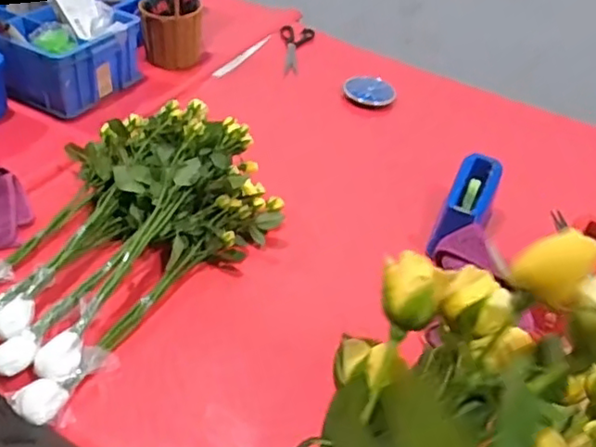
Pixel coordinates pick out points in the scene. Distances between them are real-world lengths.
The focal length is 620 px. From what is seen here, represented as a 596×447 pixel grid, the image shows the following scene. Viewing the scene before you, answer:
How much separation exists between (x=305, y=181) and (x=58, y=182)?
490 millimetres

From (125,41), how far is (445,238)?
2.694ft

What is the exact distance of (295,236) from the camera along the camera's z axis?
1.135 metres

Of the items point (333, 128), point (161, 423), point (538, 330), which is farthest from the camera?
point (333, 128)

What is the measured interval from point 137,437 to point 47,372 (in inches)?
5.70

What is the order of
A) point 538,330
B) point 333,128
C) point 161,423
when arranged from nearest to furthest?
1. point 161,423
2. point 538,330
3. point 333,128

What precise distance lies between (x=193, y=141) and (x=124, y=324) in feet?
1.069

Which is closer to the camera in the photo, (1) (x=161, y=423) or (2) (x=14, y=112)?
(1) (x=161, y=423)

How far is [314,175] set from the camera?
132.9 cm

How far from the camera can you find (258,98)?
148.5 cm

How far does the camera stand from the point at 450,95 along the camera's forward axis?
5.111ft

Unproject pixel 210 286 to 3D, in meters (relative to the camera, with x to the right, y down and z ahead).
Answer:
(-0.133, 0.096, 0.950)

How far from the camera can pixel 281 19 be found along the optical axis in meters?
1.804

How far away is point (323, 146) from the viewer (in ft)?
4.586

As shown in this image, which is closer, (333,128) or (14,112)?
(14,112)

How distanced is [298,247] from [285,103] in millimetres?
506

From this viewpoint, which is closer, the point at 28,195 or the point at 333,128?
the point at 28,195

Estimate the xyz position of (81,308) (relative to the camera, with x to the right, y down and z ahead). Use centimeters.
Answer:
(-30.7, 12.0, 87.2)

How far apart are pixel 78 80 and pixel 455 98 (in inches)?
34.71

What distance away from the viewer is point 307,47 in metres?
1.730

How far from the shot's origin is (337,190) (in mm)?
1297

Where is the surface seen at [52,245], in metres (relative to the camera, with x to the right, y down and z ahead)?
(-0.394, 0.035, 0.988)

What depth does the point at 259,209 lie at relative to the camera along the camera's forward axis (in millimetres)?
1068
